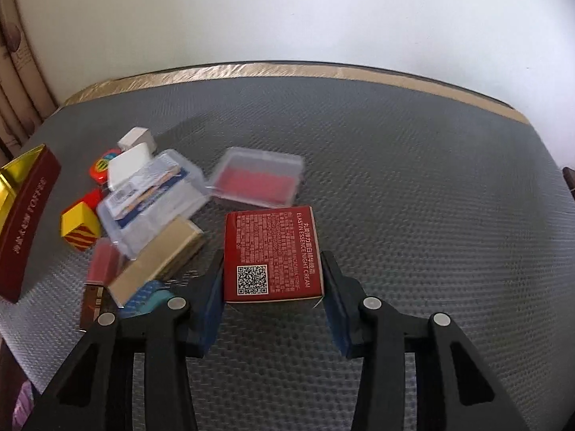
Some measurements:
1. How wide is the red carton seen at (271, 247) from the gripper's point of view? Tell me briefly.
Roughly 41 mm.
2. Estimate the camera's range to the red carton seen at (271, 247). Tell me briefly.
I'd say 106 mm.
